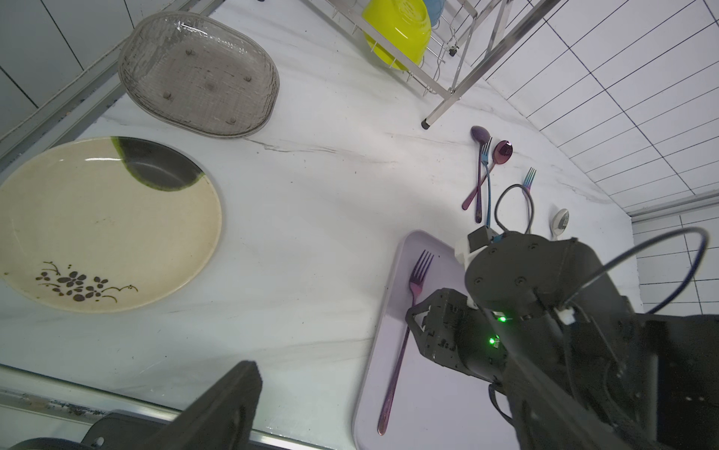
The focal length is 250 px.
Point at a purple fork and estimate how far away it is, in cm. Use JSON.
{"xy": [401, 350], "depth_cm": 32.7}
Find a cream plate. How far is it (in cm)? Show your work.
Location: (97, 226)
Edge pixels: (111, 137), (111, 312)
Size in pixels = 312 − 137 = 175 px
Real size ≈ 14.9 cm
Distance = focal length × real size / size in pixels = 250 × 14.9 / 175 = 21.3 cm
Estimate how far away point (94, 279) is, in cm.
21.3
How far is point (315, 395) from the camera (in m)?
0.272
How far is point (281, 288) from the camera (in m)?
0.283
